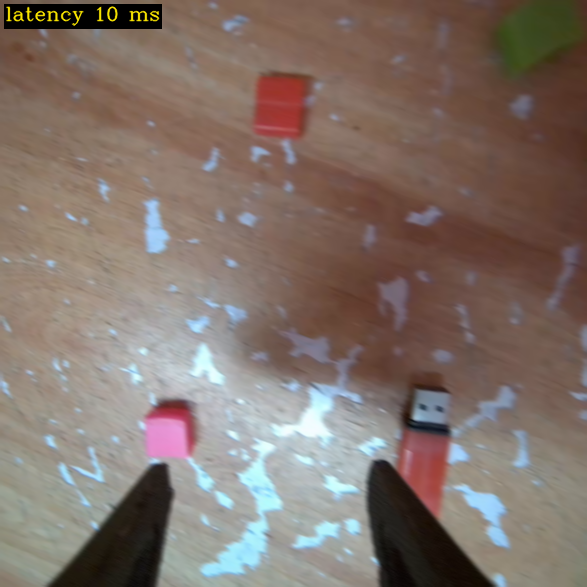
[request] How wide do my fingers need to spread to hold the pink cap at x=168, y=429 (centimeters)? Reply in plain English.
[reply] Around 2.1 cm, I'd say.
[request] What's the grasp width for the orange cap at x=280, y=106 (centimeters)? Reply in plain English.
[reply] It's about 1.7 cm across.
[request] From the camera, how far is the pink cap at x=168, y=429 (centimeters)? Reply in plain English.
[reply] 13.7 cm, roughly.
